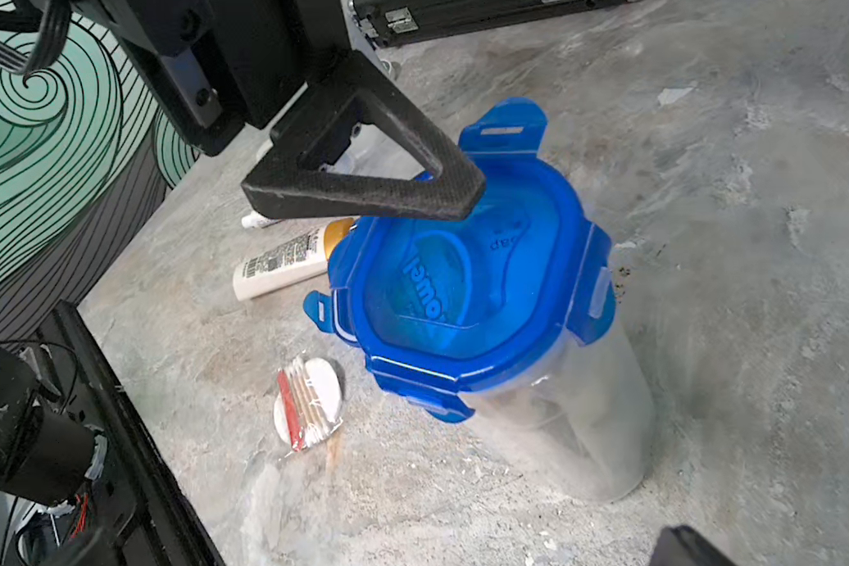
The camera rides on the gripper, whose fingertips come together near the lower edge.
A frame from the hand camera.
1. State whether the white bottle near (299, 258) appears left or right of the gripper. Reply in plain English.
To bring the tool in line with the white bottle near (299, 258), nudge it left.
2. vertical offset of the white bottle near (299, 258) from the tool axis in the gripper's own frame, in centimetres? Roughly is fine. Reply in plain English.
The TCP, moving up or down in the gripper frame to center on the white bottle near (299, 258), needs to go 12cm down.
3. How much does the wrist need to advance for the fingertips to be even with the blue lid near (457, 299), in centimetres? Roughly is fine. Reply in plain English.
Measured along the approach axis, the fingertips are short of the blue lid near (457, 299) by 9cm.
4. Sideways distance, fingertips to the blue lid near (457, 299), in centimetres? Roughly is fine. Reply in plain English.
Centering the tool tip on the blue lid near (457, 299) calls for a sideways translation of 3cm right.
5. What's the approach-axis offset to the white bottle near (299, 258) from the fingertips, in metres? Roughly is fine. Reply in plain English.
The forward offset of the white bottle near (299, 258) from the gripper's fingertips along the tool axis is 0.34m.
